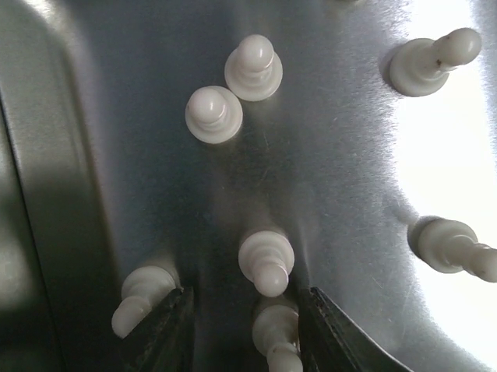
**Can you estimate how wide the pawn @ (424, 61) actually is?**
about 0.013m

